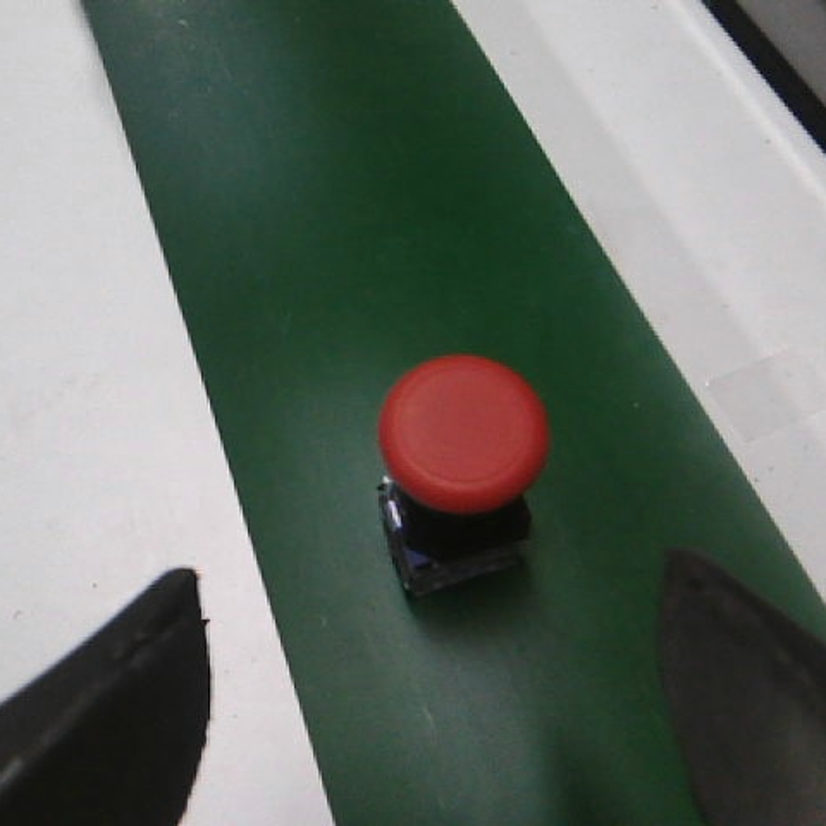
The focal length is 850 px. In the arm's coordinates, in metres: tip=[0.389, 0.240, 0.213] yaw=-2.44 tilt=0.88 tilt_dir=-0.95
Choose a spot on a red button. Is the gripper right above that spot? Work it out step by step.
Red button: pixel (462, 420)
Where the gripper would land: (401, 744)
Gap right in the picture ~ 0.010 m
Gap up in the picture ~ 0.057 m
Picture right, in the arm's axes = (cos(yaw), sin(yaw)) = (cos(-2.44), sin(-2.44)) = (-0.764, -0.645)
Picture up, in the arm's axes = (-sin(yaw), cos(yaw)) = (0.645, -0.764)
Move = gap right * picture right + gap up * picture up = 0.010 * (-0.764, -0.645) + 0.057 * (0.645, -0.764) = (0.029, -0.050) m
Goal = tip + move = (0.389, 0.240) + (0.029, -0.050) = (0.418, 0.190) m
Length of the move = sqrt(0.029**2 + (-0.050)**2) = 0.058 m
Lined up (within 0.02 m)? 0.058 >= 0.02, so no
